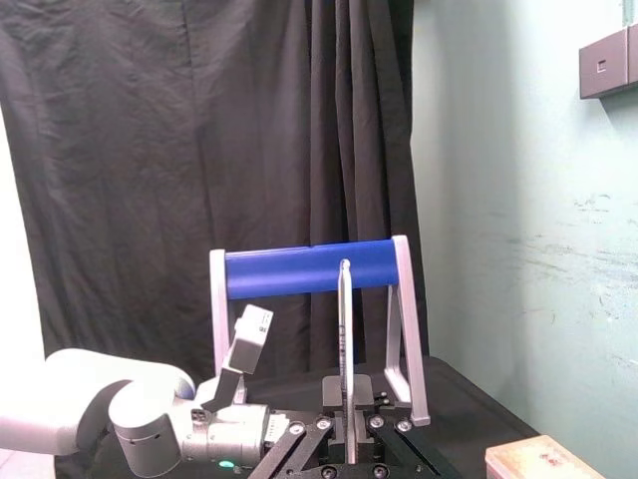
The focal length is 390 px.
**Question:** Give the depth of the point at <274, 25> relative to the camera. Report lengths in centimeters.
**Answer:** Looks like 118.8 centimeters.

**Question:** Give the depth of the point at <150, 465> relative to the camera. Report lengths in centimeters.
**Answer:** Looks like 37.3 centimeters.

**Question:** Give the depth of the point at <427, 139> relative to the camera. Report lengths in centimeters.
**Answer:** Looks like 130.5 centimeters.

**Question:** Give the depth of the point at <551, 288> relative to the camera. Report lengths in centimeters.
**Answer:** Looks like 84.7 centimeters.

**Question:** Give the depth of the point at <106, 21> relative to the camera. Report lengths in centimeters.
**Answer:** Looks like 125.4 centimeters.

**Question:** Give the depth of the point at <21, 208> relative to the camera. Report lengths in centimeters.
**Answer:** Looks like 134.1 centimeters.

